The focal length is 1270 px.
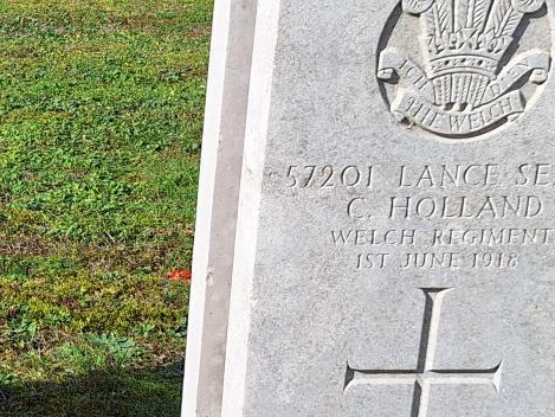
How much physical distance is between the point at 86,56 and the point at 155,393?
19.3ft

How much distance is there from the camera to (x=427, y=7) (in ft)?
10.2

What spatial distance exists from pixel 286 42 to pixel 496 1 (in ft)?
1.73

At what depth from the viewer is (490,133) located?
10.7ft

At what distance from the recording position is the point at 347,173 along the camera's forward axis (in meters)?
3.21

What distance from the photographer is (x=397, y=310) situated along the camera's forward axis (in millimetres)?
3366

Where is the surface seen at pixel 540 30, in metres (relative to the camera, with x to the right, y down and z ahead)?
(0.66, -0.45, 3.20)

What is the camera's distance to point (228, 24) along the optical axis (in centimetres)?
353

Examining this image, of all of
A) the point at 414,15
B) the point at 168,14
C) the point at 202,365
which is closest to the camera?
the point at 414,15

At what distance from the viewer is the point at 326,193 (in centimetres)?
321

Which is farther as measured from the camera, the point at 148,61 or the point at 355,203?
the point at 148,61

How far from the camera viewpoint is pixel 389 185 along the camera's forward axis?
3249 mm

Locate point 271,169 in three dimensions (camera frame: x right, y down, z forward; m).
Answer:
(-0.01, -0.09, 3.16)

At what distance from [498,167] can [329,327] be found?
1.99 feet

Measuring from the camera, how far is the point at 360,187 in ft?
10.6

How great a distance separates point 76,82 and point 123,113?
0.88 meters

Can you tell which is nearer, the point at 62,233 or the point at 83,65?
the point at 62,233

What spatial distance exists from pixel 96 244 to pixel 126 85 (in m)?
3.27

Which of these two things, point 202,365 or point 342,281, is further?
point 202,365

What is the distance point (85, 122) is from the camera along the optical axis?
8.61 metres

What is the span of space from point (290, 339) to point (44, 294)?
282cm

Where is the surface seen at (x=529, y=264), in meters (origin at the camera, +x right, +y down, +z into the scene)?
(0.68, 0.15, 3.39)

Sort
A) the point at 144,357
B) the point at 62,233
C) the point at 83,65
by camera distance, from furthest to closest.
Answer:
the point at 83,65, the point at 62,233, the point at 144,357
